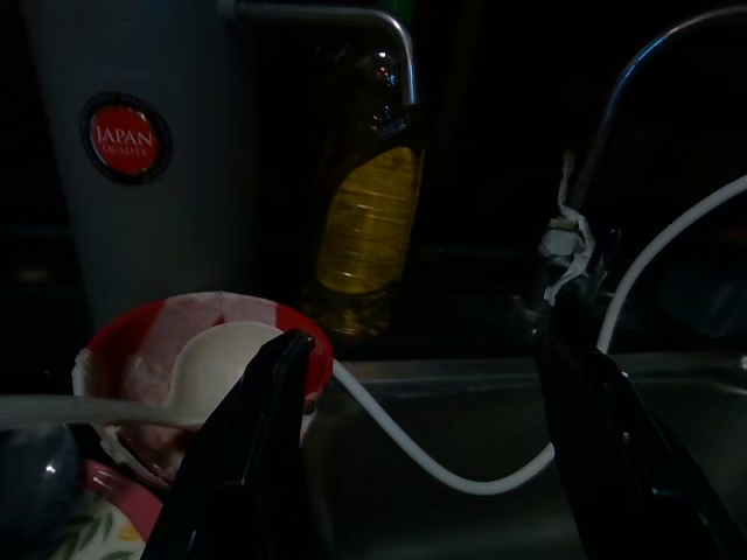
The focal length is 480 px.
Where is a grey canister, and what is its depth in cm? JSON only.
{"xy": [140, 152], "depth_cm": 26.8}
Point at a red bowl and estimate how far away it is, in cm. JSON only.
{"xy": [146, 359], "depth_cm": 28.1}
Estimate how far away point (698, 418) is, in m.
0.527
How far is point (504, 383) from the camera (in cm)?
45.5
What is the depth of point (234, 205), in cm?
32.2
